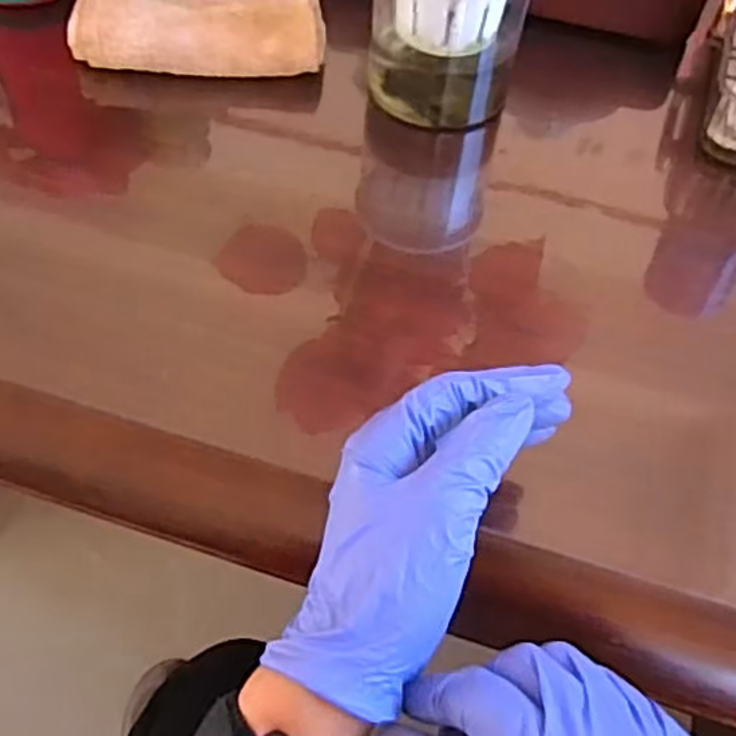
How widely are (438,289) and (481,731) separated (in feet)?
1.732

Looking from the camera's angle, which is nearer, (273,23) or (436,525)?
(436,525)

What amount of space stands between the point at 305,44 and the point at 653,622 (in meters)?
0.423

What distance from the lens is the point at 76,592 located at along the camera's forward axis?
1128 mm

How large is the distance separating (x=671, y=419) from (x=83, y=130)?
739 millimetres

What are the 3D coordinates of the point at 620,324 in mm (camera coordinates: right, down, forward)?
(310, -56, 1056)

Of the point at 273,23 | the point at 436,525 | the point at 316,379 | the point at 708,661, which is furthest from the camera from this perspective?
the point at 316,379

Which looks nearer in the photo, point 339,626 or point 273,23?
point 339,626

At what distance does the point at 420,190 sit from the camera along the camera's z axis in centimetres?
64.0

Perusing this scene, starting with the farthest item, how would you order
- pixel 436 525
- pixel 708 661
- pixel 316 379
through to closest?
pixel 316 379
pixel 708 661
pixel 436 525

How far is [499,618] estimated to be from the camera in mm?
398

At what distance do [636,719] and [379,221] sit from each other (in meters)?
0.452

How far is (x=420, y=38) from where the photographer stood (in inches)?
21.24

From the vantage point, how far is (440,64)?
21.69 inches

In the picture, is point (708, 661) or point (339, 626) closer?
point (339, 626)

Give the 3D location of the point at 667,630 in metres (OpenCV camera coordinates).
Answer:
(0.135, 0.118, 0.394)

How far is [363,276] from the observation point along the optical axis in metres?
0.782

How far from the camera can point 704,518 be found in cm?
102.6

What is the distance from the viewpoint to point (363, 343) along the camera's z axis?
31.86 inches

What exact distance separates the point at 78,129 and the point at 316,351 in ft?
0.991

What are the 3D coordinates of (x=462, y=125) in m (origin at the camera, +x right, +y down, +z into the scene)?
(0.066, -0.173, 0.596)

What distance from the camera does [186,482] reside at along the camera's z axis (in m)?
0.419

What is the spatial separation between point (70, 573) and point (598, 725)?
0.976 meters
